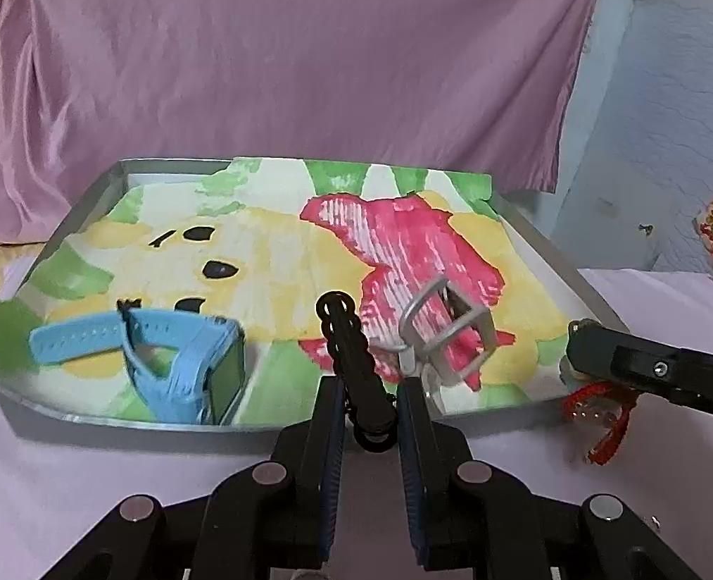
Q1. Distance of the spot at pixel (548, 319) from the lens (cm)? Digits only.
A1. 29.4

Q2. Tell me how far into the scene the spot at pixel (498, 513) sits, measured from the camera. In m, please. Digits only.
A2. 0.065

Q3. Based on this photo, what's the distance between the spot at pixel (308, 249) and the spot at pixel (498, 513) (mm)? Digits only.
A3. 264

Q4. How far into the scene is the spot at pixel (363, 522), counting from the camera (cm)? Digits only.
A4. 16.0

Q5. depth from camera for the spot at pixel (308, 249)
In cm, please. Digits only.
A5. 31.3

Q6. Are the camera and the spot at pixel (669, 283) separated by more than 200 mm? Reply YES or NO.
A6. YES

